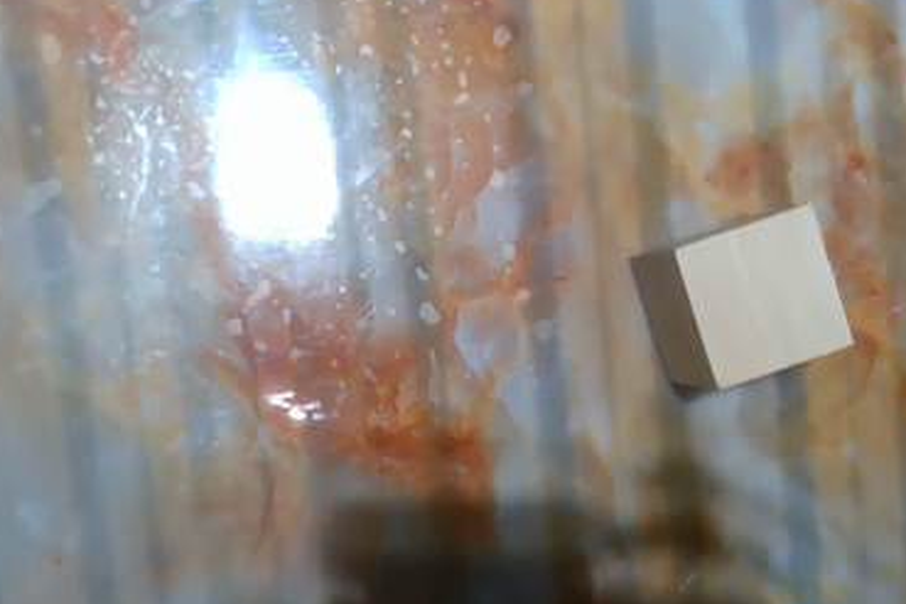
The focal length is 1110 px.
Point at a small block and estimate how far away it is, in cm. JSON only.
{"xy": [745, 298], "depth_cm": 37.4}
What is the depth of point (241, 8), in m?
0.411
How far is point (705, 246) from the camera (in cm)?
37.3
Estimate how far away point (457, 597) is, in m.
0.432
